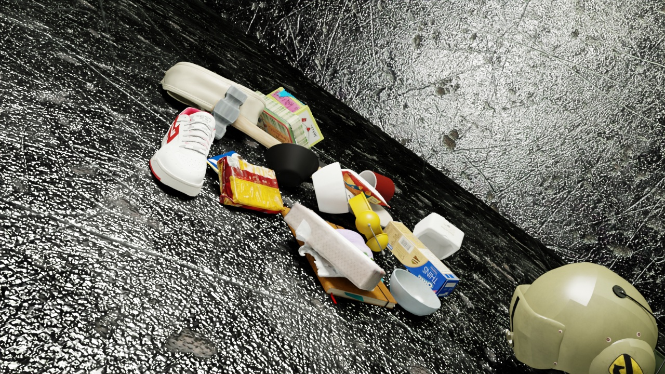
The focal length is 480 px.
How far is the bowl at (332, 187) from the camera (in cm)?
105.9
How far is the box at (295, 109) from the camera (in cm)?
137.3
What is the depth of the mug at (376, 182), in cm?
127.5
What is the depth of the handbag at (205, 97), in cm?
115.5
